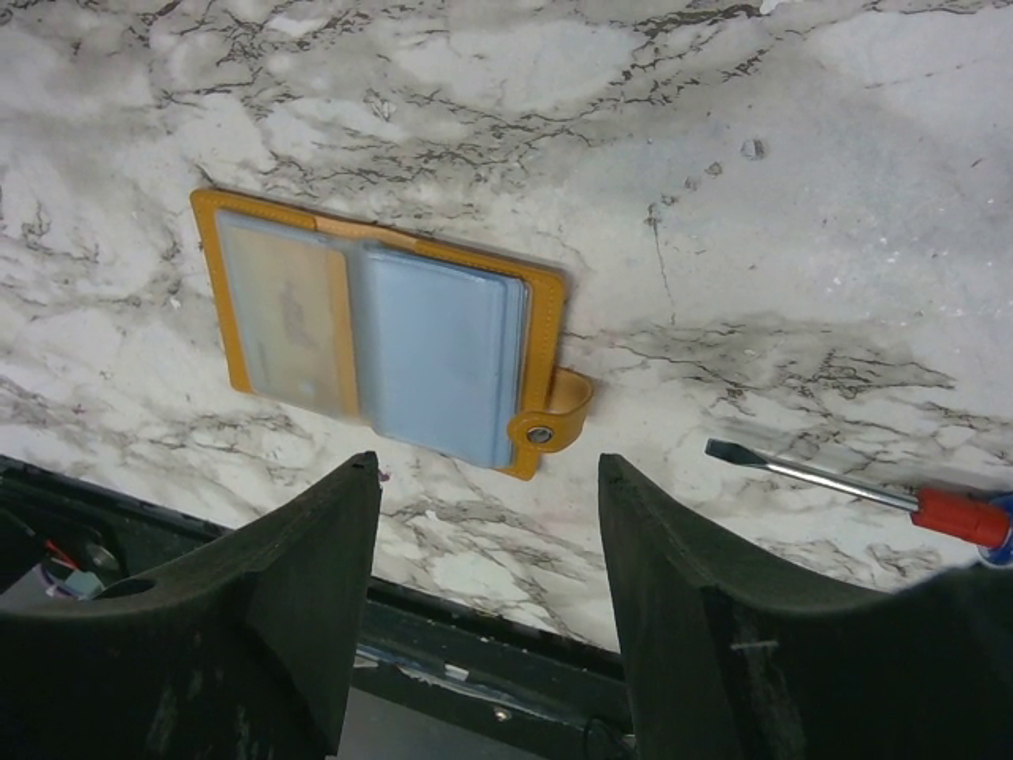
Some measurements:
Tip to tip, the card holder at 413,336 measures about 175mm.
